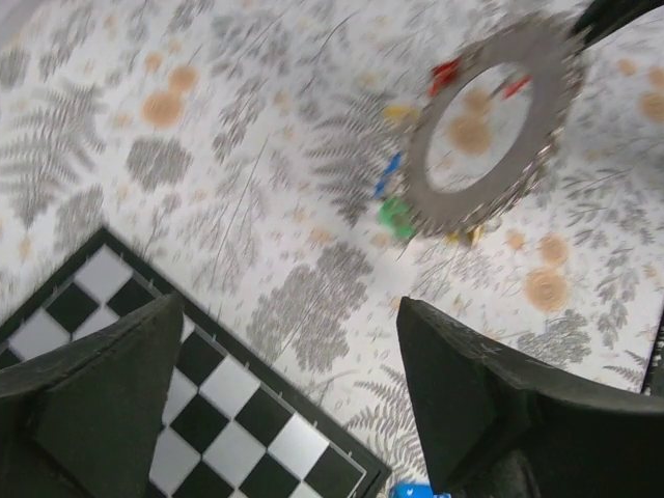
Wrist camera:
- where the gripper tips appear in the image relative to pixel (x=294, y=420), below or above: above
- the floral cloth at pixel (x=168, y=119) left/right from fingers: 0.124 m left
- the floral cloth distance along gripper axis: 0.306 m
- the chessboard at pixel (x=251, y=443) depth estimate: 0.347 m
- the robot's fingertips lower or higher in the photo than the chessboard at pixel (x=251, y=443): higher
